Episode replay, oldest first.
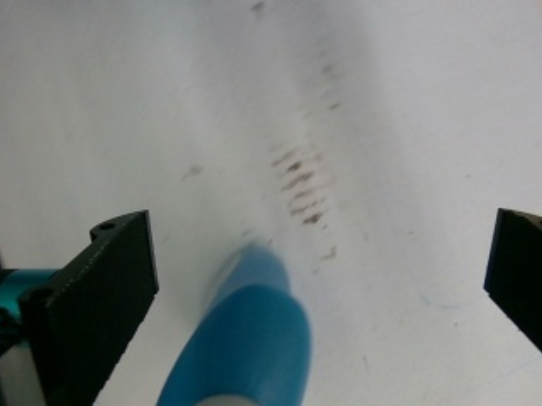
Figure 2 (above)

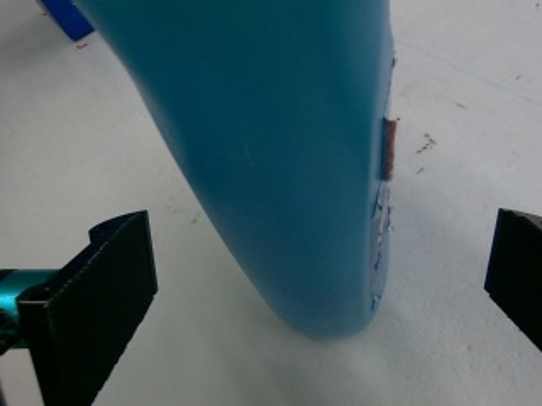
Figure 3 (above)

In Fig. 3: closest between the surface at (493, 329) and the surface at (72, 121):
surface at (493, 329)
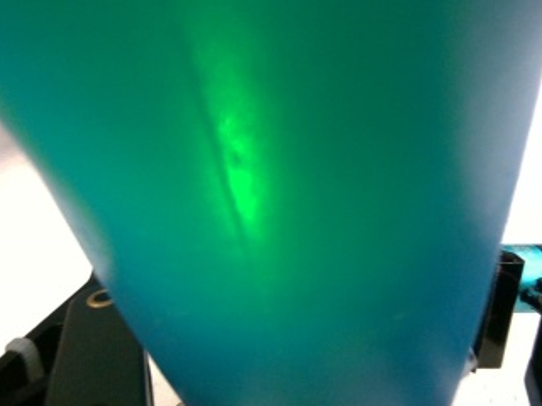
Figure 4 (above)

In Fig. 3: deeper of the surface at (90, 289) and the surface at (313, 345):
surface at (313, 345)
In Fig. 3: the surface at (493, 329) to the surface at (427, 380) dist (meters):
0.035
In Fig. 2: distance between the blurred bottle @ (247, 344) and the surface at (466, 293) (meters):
0.252
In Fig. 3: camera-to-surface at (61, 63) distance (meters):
0.324
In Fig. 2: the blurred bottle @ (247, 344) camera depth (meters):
0.138
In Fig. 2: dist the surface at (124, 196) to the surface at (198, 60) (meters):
0.126
